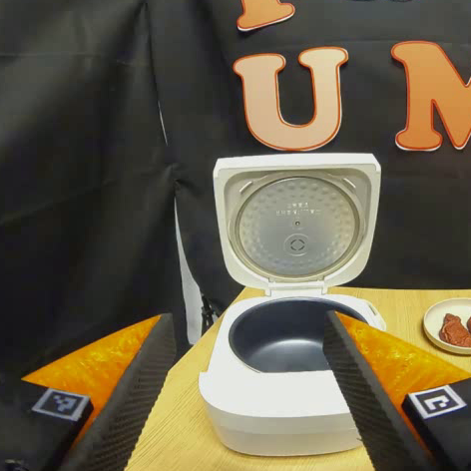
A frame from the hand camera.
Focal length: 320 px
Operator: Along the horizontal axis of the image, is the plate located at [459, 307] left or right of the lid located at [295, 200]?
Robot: Right.
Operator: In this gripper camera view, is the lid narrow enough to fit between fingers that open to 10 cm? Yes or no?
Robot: No.
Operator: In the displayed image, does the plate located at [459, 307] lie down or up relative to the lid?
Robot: Down.
